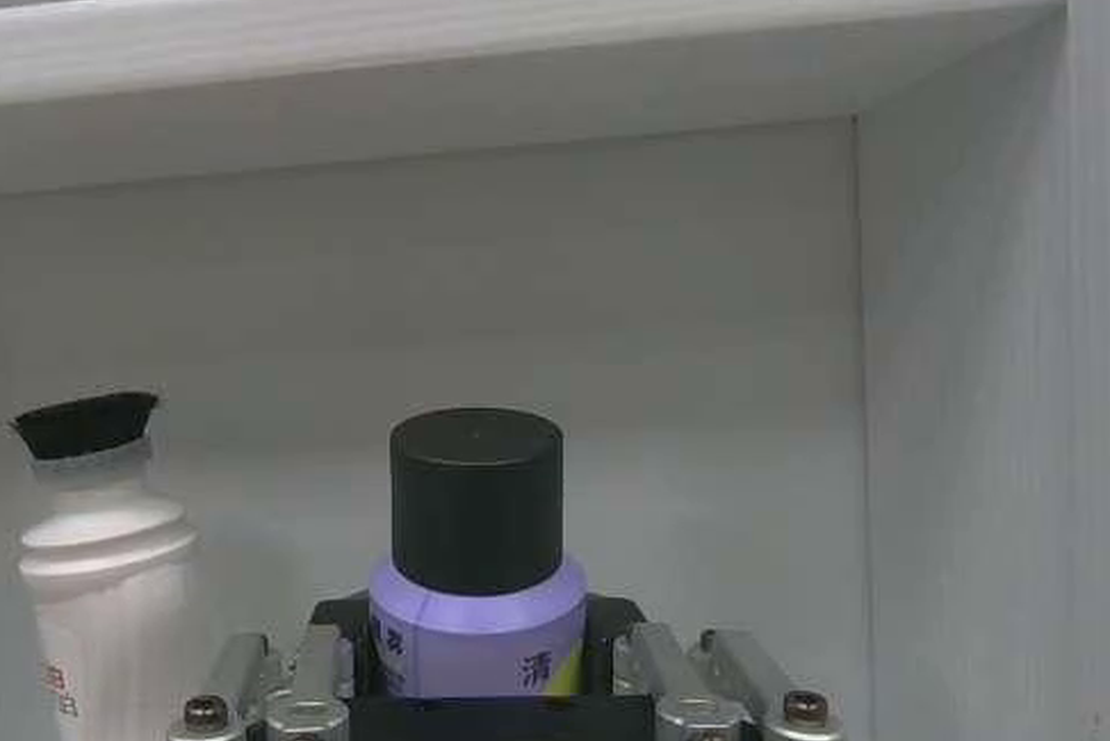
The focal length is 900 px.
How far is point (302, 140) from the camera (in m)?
0.22
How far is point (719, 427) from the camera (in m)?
0.26
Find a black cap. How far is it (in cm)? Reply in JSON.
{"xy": [87, 425], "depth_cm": 19.6}
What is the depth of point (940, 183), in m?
0.20
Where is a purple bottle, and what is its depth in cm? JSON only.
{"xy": [477, 596], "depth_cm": 17.5}
